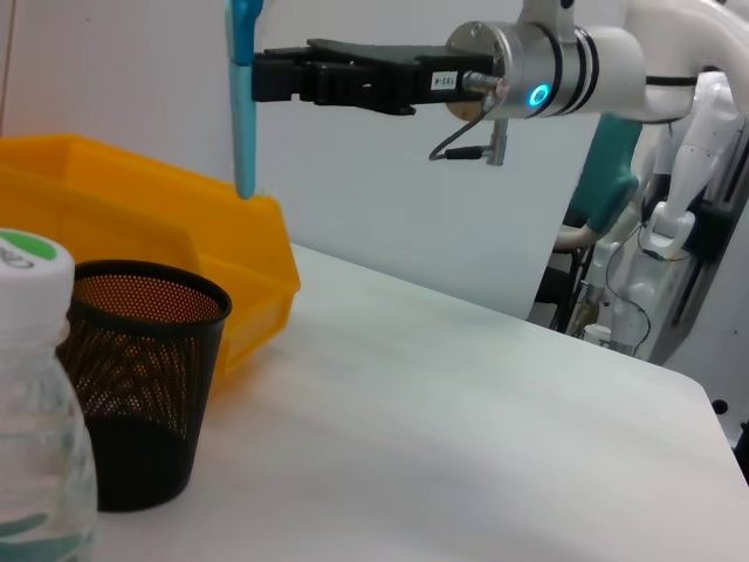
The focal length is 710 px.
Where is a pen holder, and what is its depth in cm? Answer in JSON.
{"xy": [146, 388], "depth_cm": 33.8}
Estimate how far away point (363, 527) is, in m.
0.392
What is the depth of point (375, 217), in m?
0.881
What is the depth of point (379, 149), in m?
0.858
